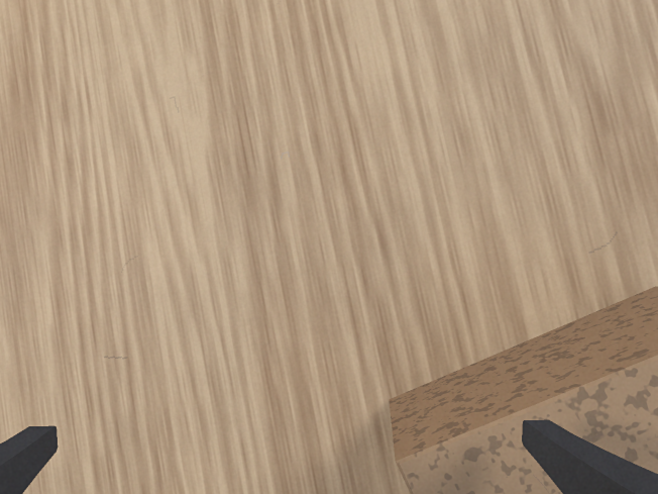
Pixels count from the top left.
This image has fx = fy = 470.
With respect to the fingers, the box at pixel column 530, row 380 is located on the right.
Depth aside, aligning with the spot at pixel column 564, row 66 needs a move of 10.5 cm to the right and 10.2 cm up.
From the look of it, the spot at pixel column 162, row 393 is 19.8 cm from the camera.
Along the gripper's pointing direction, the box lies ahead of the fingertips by 3.1 cm.
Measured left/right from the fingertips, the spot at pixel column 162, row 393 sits 5.4 cm to the left.
